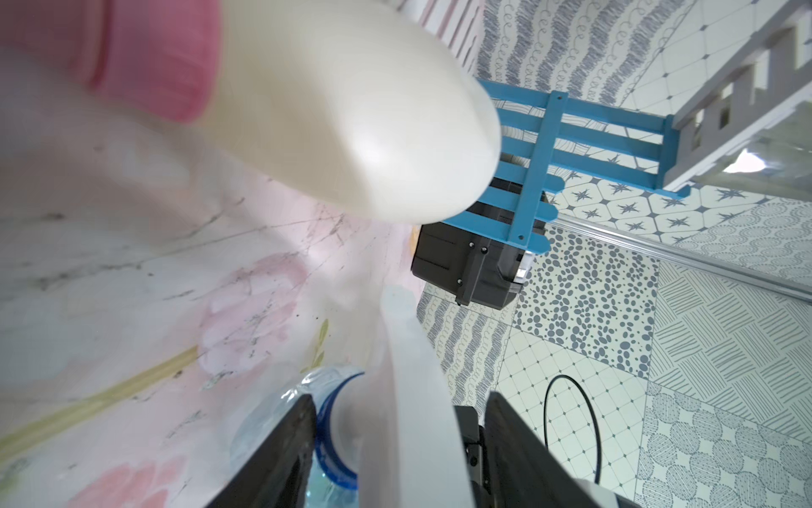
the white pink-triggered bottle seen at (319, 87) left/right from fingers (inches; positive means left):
0.8
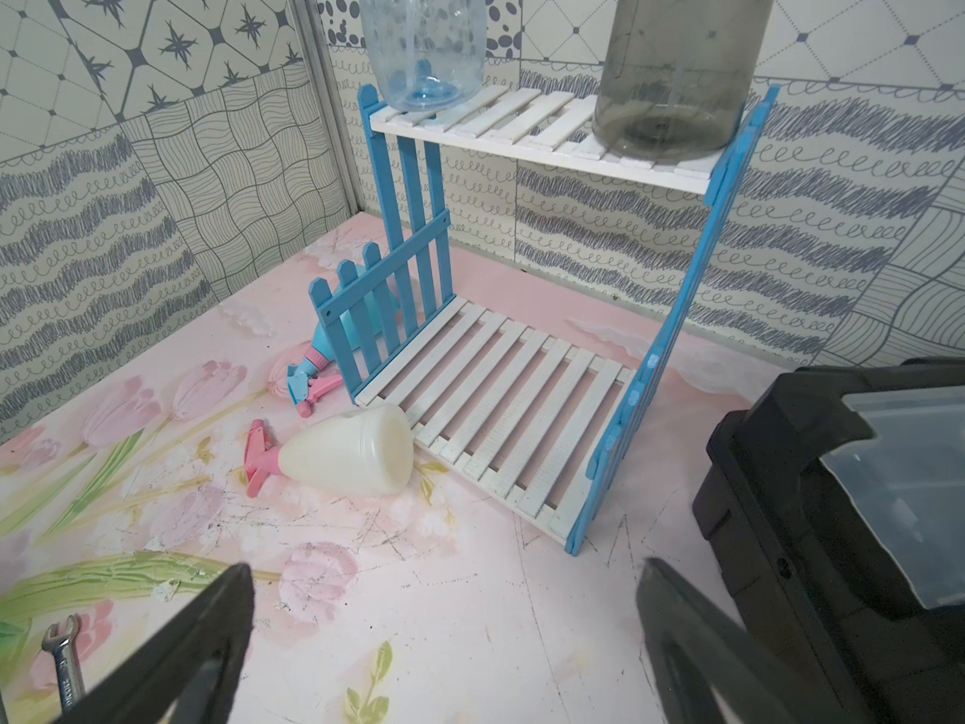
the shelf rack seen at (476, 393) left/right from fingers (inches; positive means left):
-1.5
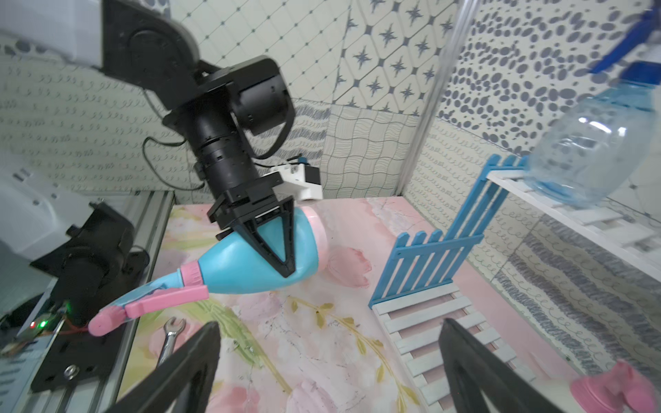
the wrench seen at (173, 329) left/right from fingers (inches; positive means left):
9.0
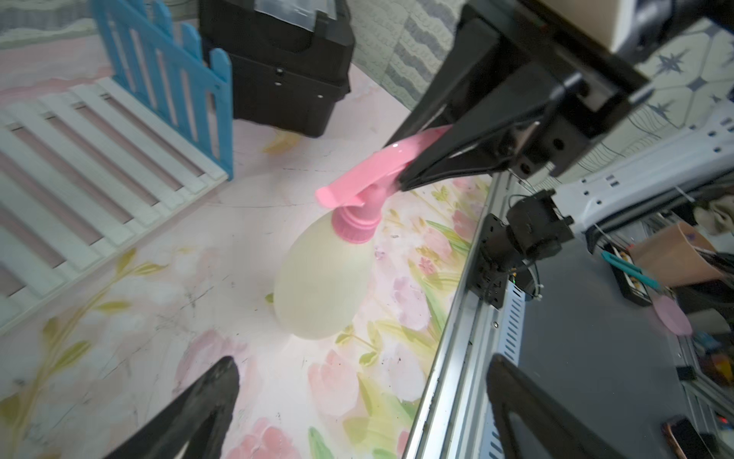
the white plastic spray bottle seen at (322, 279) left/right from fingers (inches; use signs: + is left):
1.1
